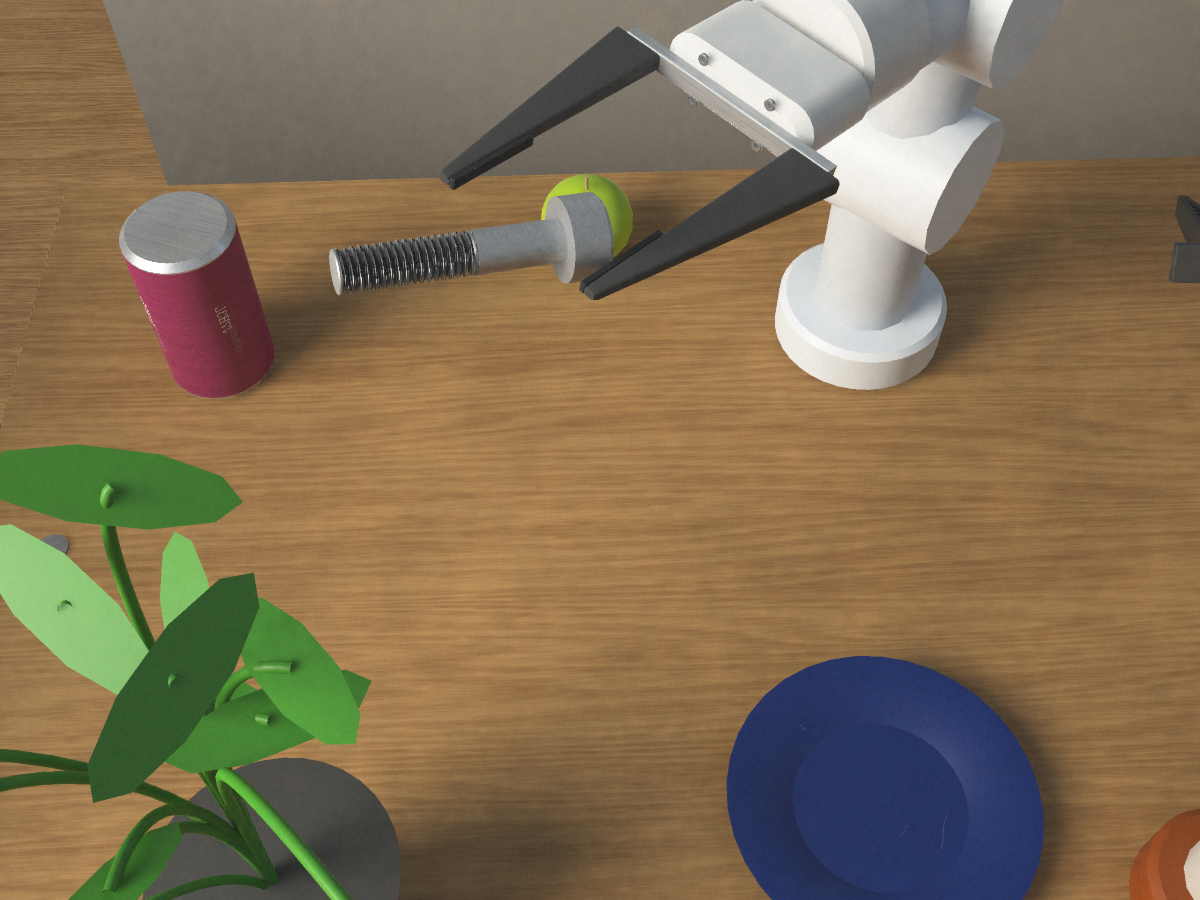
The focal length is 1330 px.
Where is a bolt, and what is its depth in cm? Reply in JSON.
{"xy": [481, 251], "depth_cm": 44.8}
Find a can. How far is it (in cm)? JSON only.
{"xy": [198, 293], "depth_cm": 76.4}
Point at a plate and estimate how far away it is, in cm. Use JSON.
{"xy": [882, 789], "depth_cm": 68.9}
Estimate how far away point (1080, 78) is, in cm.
118.7
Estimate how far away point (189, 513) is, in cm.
35.7
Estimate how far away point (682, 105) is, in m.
1.193
